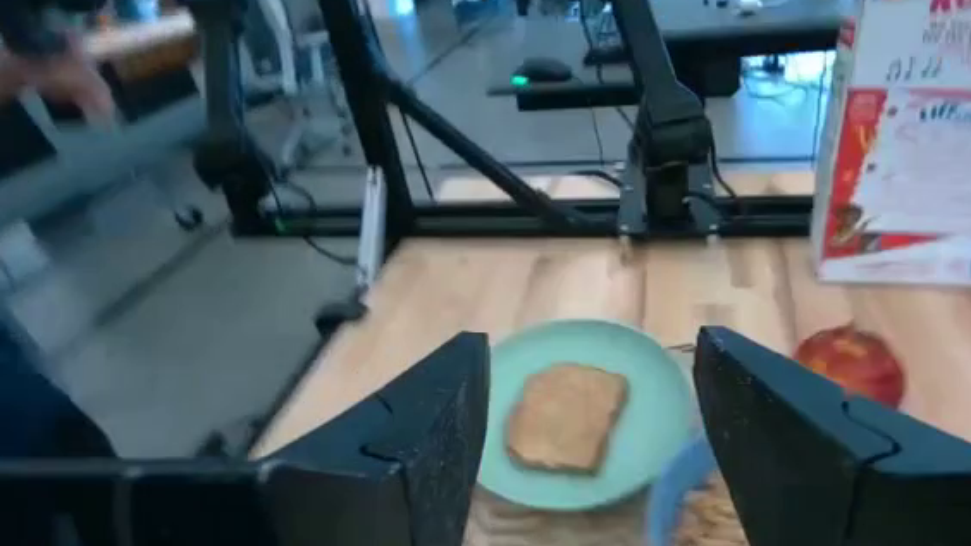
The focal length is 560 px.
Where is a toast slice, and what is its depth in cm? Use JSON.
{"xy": [563, 415], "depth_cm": 45.7}
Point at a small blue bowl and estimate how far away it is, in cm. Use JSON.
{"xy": [691, 467], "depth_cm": 35.6}
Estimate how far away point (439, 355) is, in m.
0.090
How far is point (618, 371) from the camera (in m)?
0.494
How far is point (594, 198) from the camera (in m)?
0.776
